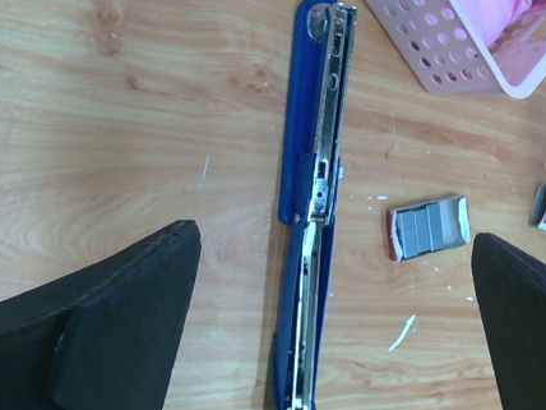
finger-to-blue stapler at (323, 21) gap:
21 centimeters.
